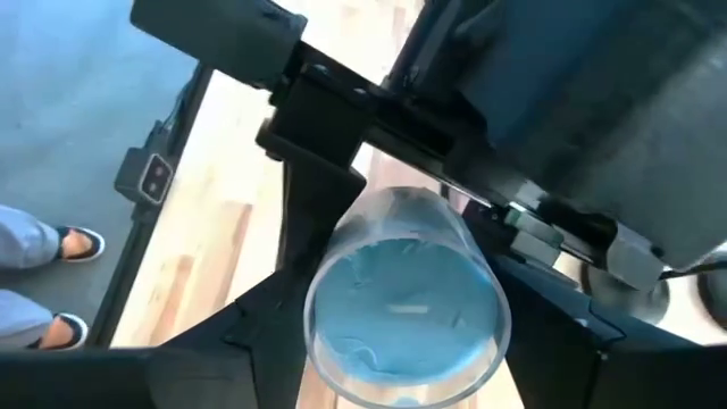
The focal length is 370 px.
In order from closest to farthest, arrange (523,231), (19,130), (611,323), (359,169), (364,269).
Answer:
(611,323) < (364,269) < (523,231) < (359,169) < (19,130)

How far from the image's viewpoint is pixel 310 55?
0.094m

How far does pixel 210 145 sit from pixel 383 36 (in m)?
0.281

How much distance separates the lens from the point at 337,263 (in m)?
0.088

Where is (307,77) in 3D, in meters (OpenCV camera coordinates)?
(-0.016, -0.032, 0.092)

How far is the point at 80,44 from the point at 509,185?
69.23 inches

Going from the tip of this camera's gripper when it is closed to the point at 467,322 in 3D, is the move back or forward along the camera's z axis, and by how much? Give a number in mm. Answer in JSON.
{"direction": "back", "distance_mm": 21}

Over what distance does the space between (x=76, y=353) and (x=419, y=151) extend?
3.78 inches

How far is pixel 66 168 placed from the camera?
3.895ft

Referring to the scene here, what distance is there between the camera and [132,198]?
36.4 cm

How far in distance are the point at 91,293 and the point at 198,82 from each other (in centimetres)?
98.0

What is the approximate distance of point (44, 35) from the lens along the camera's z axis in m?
1.335

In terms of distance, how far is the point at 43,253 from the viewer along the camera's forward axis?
101.9 cm

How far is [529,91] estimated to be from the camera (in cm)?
6.7

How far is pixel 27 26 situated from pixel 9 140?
471 mm

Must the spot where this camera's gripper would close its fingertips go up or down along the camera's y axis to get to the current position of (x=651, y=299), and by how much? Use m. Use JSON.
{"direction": "down", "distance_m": 0.052}

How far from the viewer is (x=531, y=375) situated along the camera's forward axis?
79 millimetres

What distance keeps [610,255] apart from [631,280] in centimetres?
1.5

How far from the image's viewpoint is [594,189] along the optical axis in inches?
2.37

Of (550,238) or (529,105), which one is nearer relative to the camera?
(529,105)

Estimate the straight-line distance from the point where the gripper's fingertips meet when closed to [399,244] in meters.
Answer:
0.024

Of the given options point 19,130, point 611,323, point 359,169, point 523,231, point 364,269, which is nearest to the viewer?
point 611,323

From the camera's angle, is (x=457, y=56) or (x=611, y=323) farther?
(x=457, y=56)

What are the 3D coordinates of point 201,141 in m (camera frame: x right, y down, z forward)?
(-0.199, -0.074, 0.431)

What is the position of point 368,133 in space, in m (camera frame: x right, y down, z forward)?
(-0.001, -0.020, 0.105)

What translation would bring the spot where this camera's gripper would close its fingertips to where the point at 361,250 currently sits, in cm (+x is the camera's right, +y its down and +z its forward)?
(-1.3, -0.7, -2.1)

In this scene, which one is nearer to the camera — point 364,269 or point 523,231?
point 364,269
